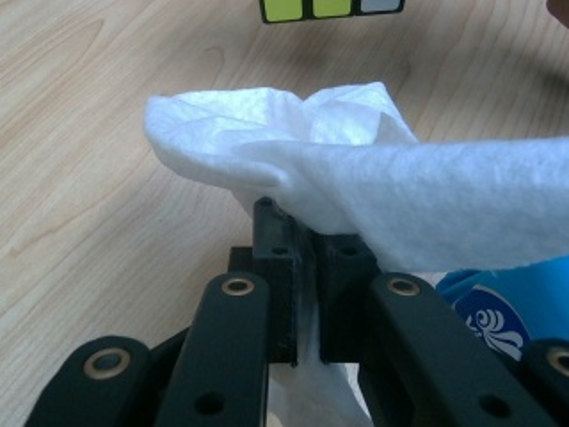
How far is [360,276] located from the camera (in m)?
0.08

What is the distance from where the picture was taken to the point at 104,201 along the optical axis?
0.504 feet

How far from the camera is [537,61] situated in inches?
9.14

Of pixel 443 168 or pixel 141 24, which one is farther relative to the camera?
pixel 141 24

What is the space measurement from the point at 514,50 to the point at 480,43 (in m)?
0.02

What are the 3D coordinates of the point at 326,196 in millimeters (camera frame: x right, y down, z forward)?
(9, -4, 88)

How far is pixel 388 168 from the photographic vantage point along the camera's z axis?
8.0 centimetres

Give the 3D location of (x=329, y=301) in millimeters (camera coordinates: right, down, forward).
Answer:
(9, 18, 80)

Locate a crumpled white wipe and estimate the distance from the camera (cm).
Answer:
(383,178), 8.1 cm

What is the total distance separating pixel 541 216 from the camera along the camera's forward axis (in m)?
0.07

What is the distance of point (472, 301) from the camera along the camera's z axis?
0.381 feet

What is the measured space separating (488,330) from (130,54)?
19.6 cm

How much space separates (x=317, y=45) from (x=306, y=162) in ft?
0.50

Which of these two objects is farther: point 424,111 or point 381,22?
point 381,22

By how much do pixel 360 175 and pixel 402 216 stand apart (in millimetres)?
12

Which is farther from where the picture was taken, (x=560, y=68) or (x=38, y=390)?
(x=560, y=68)

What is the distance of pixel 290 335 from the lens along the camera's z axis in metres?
0.08

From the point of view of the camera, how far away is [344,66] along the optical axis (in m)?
0.21
